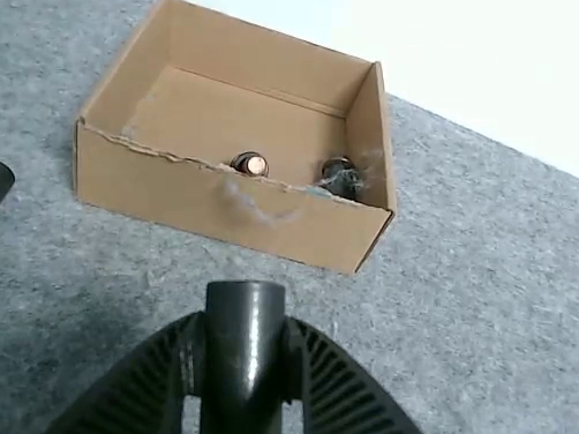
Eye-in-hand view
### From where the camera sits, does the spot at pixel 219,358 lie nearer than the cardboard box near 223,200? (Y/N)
Y

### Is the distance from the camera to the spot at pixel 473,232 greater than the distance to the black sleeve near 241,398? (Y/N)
Y

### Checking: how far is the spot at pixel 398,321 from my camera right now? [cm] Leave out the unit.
26.6

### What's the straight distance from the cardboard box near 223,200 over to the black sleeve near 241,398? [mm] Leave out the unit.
140

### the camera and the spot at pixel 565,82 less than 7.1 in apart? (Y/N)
N

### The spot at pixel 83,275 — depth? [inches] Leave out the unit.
9.0

